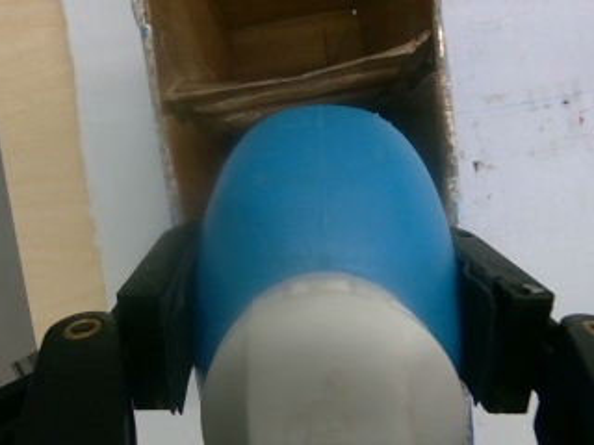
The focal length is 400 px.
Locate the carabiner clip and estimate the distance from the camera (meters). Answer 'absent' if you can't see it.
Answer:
absent
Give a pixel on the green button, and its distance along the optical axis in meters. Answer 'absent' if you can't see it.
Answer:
absent
